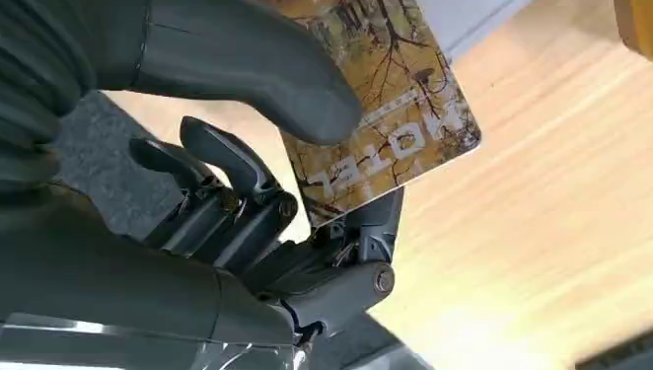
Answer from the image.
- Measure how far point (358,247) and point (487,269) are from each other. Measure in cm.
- About 15.8 cm, straight-line.
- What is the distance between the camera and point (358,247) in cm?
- Maybe 13.1 cm.
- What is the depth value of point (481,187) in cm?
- It's roughly 22.0 cm from the lens.
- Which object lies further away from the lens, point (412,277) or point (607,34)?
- Probably point (412,277).
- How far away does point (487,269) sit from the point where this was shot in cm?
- That's 25.7 cm.
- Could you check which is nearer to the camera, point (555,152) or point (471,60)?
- Point (471,60) is closer.
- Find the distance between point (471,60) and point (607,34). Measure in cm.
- That's roughly 5.9 cm.
